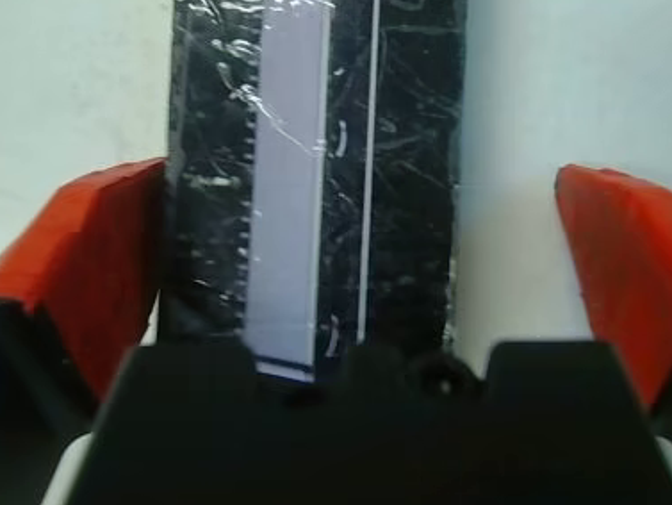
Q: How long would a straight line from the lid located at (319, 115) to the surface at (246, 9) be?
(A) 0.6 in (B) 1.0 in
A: (B) 1.0 in
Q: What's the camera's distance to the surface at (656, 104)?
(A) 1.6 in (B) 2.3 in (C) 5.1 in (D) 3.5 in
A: (C) 5.1 in
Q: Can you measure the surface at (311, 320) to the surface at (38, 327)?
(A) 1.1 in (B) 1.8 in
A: (B) 1.8 in
